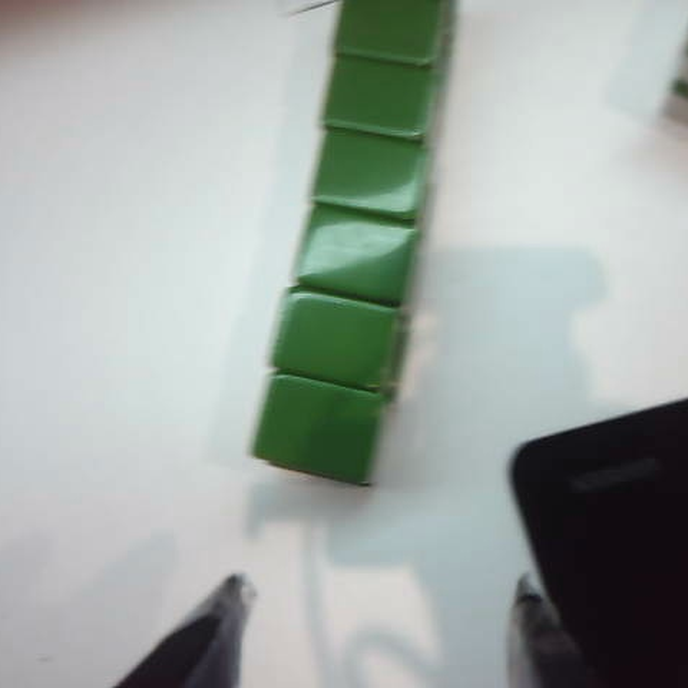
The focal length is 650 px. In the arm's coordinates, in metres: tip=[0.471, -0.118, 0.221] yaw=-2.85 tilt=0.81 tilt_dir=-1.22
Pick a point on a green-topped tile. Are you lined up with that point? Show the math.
Green-topped tile: pixel (318, 426)
Spot straight below the gripper: (436, 570)
Error right in the picture ~ -0.042 m
Error up in the picture ~ 0.049 m
Picture right, in the arm's axes = (cos(yaw), sin(yaw)) = (cos(-2.85), sin(-2.85)) = (-0.958, -0.287)
Picture up, in the arm's axes = (-sin(yaw), cos(yaw)) = (0.287, -0.958)
Move = error right * picture right + error up * picture up = -0.042 * (-0.958, -0.287) + 0.049 * (0.287, -0.958) = (0.054, -0.035) m
Goal = tip + move = (0.471, -0.118) + (0.054, -0.035) = (0.525, -0.153) m
Length of the move = sqrt(0.054**2 + (-0.035)**2) = 0.064 m
Lined up (within 0.02 m)? 0.064 >= 0.02, so no
